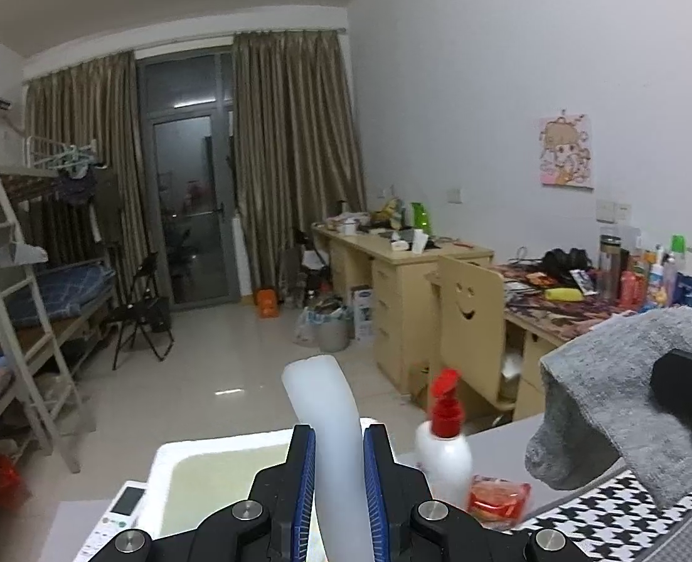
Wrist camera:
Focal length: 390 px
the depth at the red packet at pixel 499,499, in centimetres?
34.1
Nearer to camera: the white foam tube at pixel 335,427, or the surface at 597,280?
white foam tube at pixel 335,427
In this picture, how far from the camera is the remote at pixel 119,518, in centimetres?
32.3
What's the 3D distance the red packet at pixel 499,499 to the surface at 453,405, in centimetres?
16.7
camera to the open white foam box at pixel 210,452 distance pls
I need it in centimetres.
25.2
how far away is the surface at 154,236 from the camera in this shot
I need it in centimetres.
344.0
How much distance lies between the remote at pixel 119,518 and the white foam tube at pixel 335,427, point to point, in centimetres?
39.1
